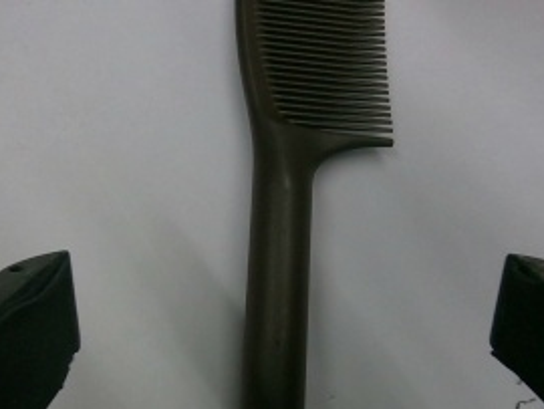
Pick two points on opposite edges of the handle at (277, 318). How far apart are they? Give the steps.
Actual size ≈ 1.8 cm
Edge pixels: (247, 316), (307, 320)
Apparent size = sqrt((307 - 247)^2 + (320 - 316)^2) = 60 px
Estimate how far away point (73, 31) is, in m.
0.151
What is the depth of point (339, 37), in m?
0.145
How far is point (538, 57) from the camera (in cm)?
14.9
